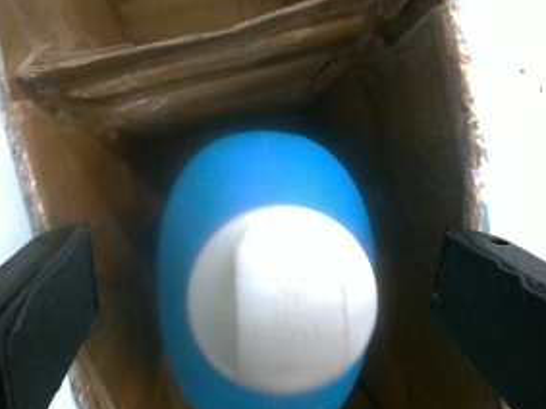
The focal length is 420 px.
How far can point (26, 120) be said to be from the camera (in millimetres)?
93

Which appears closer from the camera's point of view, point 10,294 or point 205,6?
point 10,294

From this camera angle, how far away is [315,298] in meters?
0.069

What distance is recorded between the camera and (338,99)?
0.174m

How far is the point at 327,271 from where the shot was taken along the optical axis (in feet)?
0.230

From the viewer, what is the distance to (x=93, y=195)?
0.124m

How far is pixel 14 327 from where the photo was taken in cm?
5.8

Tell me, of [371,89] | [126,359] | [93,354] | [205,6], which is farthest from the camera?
[205,6]

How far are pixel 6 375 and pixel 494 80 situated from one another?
303 millimetres

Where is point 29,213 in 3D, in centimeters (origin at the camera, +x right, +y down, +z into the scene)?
(-5.3, 0.2, 8.5)

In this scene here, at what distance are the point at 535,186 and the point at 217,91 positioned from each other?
227mm

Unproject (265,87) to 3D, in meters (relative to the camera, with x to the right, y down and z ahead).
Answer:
(-0.004, -0.046, 0.168)

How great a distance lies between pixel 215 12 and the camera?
25.5cm

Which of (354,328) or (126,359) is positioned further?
(126,359)

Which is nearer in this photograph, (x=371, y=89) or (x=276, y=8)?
(x=371, y=89)

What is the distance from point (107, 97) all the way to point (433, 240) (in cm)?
10.6

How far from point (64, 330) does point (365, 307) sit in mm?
55

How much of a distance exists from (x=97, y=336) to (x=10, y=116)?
55mm

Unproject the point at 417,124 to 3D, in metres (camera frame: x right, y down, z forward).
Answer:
(0.038, -0.021, 0.118)

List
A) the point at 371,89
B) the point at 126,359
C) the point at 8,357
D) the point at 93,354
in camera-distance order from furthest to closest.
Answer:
the point at 371,89 > the point at 126,359 > the point at 93,354 > the point at 8,357

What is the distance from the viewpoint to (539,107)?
0.932 feet

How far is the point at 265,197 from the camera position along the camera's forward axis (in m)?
0.089

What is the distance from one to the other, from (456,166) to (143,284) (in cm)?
11.3
